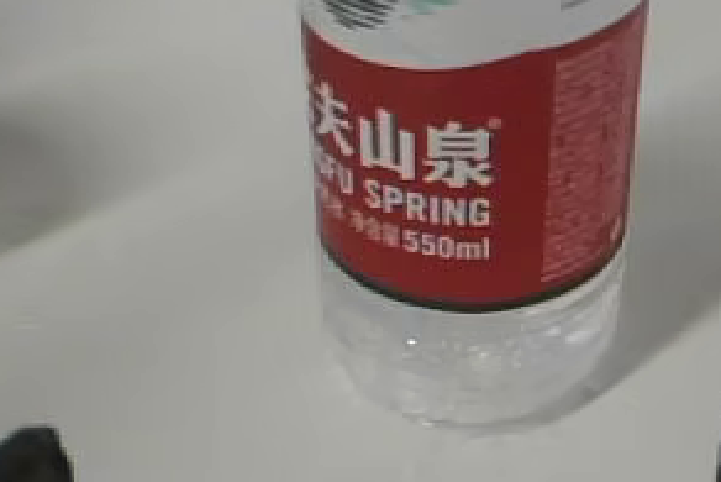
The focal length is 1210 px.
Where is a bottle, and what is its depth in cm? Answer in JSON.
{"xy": [475, 45], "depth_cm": 19.5}
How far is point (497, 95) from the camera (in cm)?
20.0
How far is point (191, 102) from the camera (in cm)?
36.1
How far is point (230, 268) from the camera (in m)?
0.294
